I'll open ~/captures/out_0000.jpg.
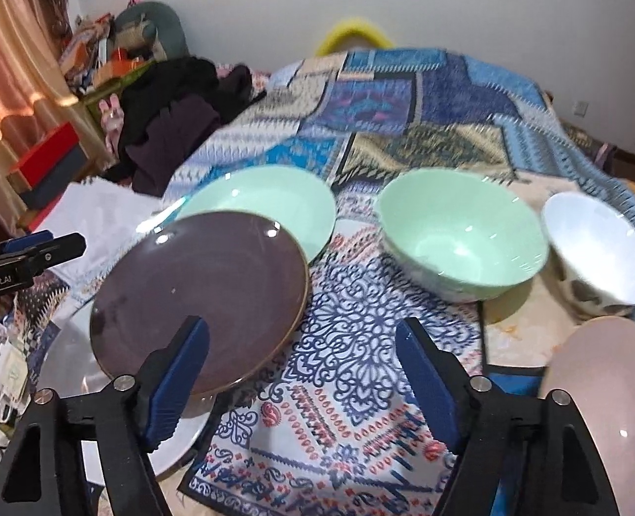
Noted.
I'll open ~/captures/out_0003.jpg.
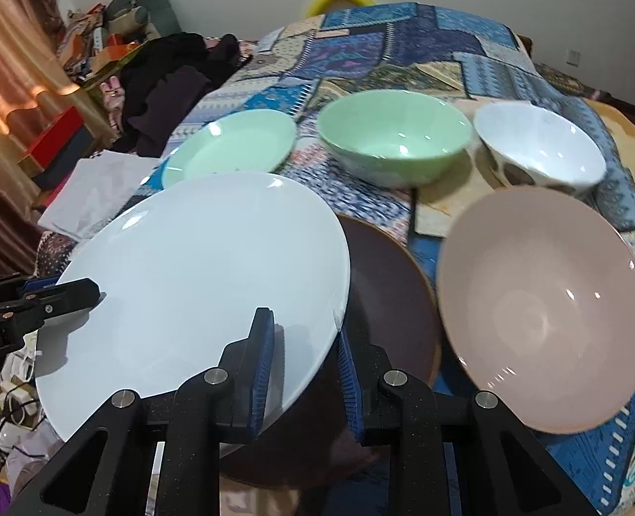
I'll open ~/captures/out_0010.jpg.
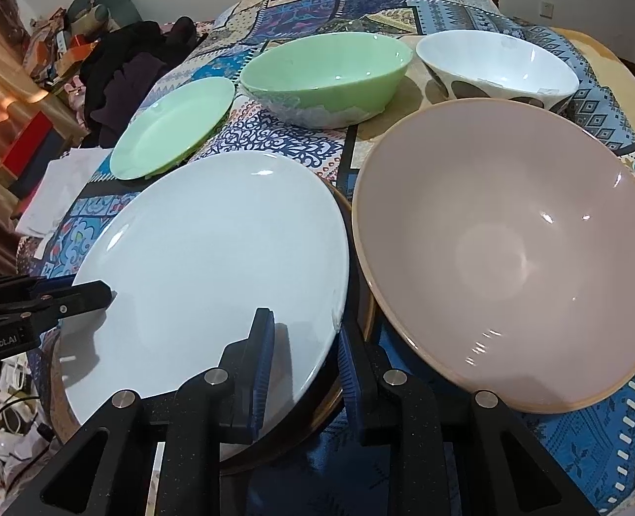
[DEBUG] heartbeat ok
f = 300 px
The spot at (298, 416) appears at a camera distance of 10.3 cm.
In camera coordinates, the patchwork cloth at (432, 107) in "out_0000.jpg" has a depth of 48.0 cm.
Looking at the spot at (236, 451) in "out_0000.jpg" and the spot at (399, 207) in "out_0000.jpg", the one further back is the spot at (399, 207) in "out_0000.jpg".
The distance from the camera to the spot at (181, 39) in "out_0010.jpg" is 61.7 cm.
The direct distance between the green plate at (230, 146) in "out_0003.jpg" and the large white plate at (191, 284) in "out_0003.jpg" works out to 28.1 cm.
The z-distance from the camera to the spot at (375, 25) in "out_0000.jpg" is 105.2 cm.
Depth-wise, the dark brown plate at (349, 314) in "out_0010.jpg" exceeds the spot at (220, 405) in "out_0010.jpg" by 4.2 cm.
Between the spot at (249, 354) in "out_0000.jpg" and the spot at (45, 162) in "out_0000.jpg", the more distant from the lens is the spot at (45, 162) in "out_0000.jpg".
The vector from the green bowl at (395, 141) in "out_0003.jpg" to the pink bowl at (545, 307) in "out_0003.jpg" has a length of 21.8 cm.
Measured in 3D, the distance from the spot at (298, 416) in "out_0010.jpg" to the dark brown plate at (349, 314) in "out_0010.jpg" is 4.3 cm.
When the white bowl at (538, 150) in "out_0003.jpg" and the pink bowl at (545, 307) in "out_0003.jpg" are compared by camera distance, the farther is the white bowl.
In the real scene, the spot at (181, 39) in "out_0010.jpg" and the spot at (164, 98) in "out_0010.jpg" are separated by 48.6 cm, point to point.
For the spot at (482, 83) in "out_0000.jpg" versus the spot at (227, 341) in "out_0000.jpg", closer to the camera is the spot at (227, 341) in "out_0000.jpg".
